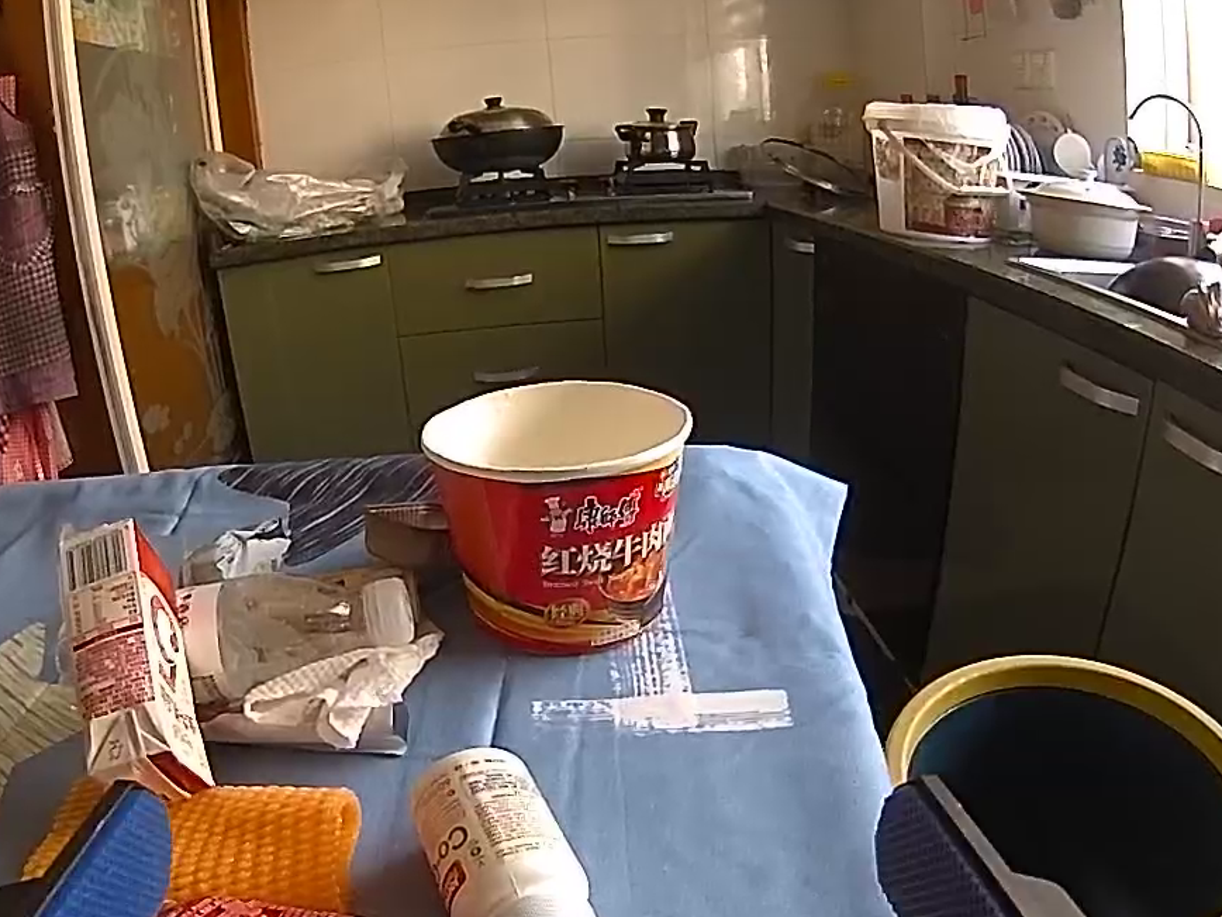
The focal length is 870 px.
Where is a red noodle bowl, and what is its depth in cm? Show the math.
Position in the image: (563, 521)
Endpoints: (445, 516), (675, 516)
Size in pixels = 675 − 445 = 230 px
Real size ≈ 11.0 cm
Distance from the camera = focal length × real size ÷ size in pixels = 870 × 11.0 ÷ 230 = 41.6 cm
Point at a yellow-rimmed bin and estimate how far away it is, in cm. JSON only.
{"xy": [1084, 796], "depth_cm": 43.6}
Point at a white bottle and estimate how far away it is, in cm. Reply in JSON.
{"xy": [507, 866], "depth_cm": 25.5}
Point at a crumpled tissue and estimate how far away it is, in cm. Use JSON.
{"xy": [338, 697], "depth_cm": 35.1}
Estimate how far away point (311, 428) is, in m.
2.00
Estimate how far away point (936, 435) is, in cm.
116.5
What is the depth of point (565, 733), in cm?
37.8
